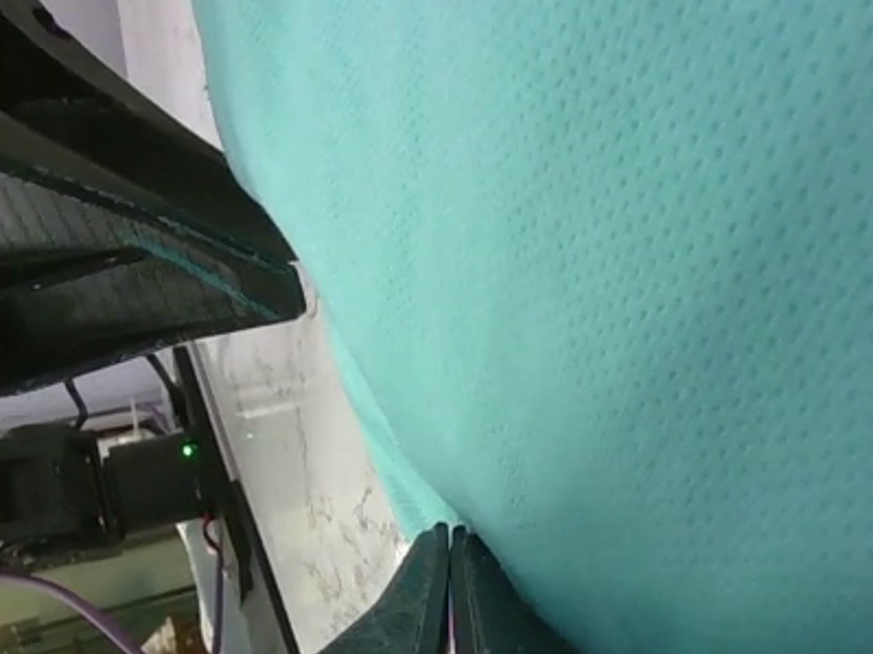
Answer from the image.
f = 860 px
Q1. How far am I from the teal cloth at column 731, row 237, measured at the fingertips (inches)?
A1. 3.4

